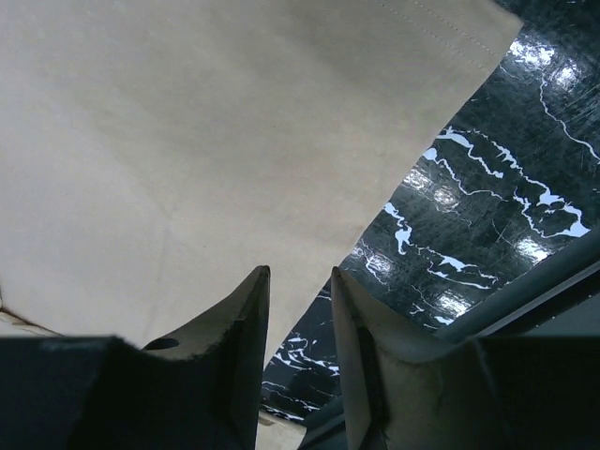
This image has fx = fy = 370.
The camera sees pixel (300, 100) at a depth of 18.9 cm.
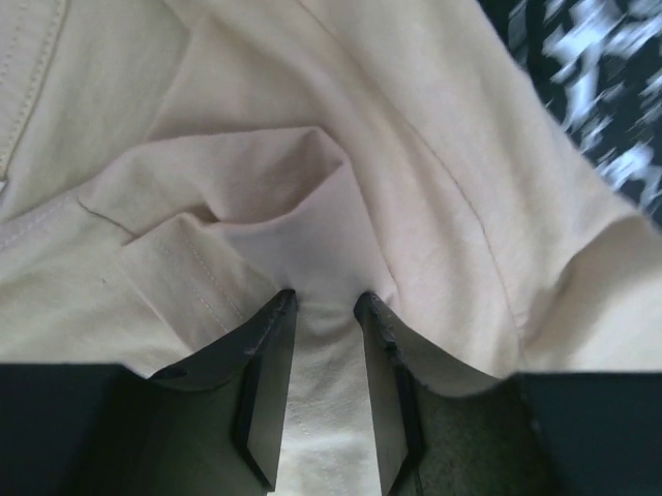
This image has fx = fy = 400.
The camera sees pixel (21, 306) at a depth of 13.8 cm.
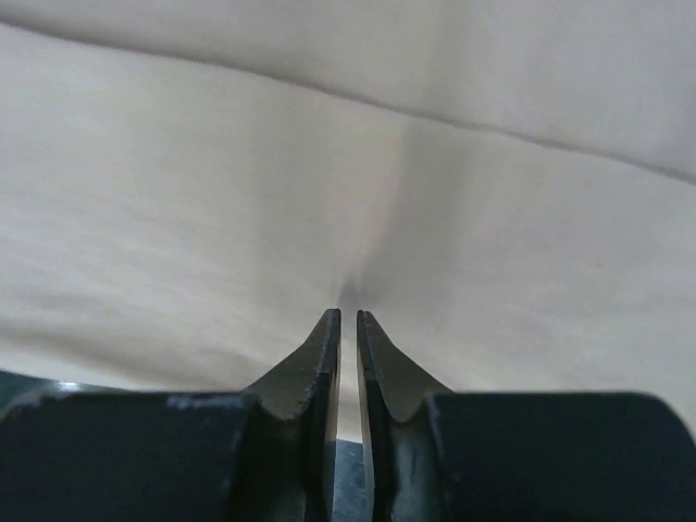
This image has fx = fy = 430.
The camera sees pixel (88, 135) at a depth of 13.6 cm.
